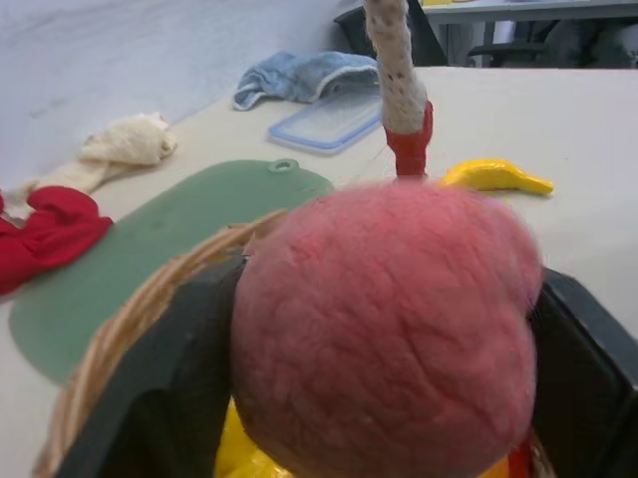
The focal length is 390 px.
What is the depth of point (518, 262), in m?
0.07
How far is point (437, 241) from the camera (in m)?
0.06
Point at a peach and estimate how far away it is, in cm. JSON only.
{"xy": [389, 328], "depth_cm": 6.1}
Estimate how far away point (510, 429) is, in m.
0.06
